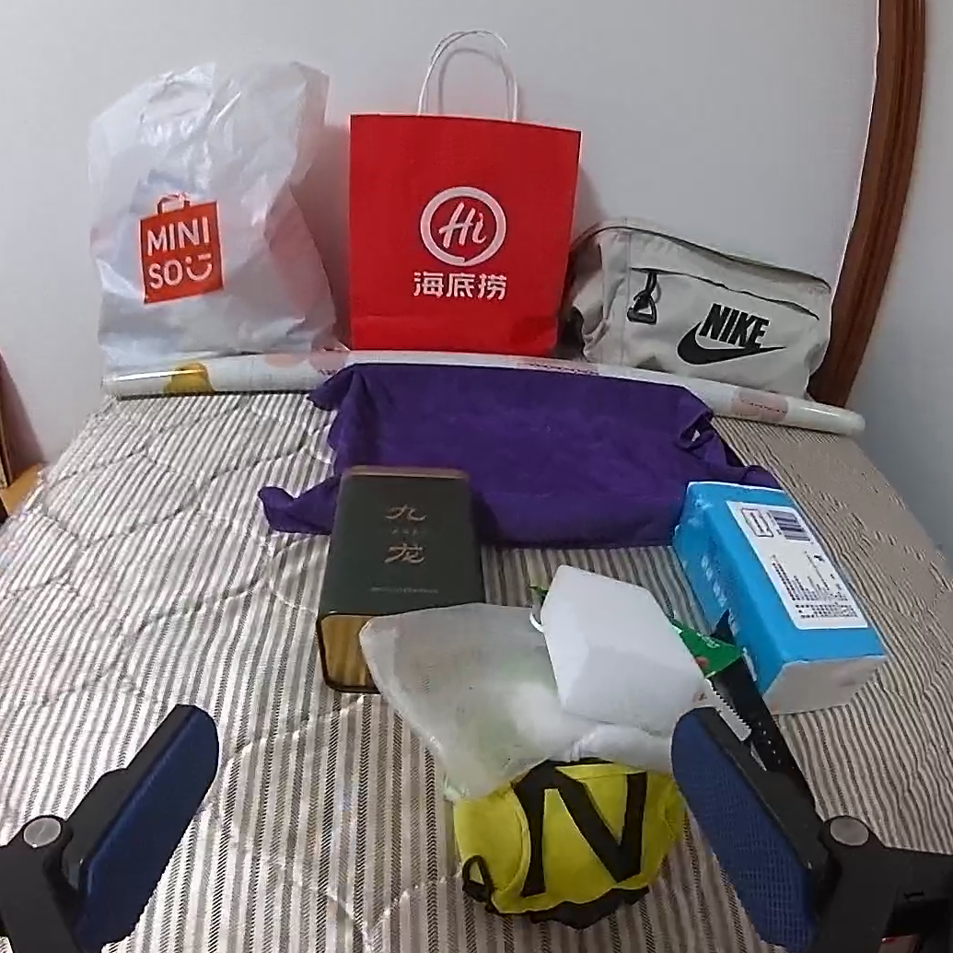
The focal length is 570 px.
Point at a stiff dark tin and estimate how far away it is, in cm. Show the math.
Pixel: (399, 566)
Endpoints: (322, 579), (484, 583)
Apparent span = √((484 - 322)² + (583 - 579)²) = 162 px
Actual span ≈ 7.8 cm
Depth = focal length × actual span / apparent span = 570 × 7.8 / 162 = 27.4 cm
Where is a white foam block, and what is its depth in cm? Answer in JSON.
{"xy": [618, 649], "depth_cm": 20.1}
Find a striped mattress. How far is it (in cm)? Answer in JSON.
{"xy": [132, 612], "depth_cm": 31.8}
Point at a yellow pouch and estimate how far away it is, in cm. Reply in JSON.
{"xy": [571, 833], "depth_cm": 20.9}
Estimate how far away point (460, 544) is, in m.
0.291
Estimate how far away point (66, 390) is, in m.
0.671
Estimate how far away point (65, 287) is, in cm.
57.2
